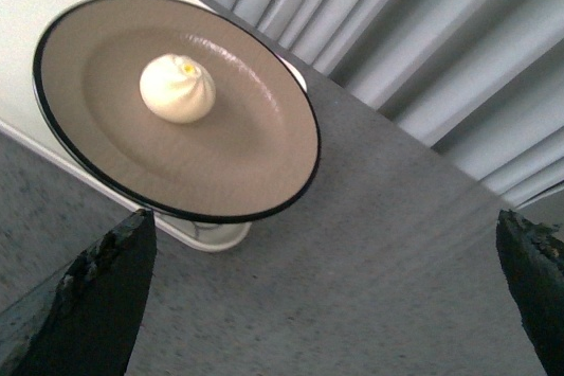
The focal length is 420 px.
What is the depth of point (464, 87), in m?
0.531
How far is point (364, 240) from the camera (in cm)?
41.1
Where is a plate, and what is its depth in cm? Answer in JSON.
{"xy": [237, 165], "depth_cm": 34.2}
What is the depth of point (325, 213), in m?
0.408
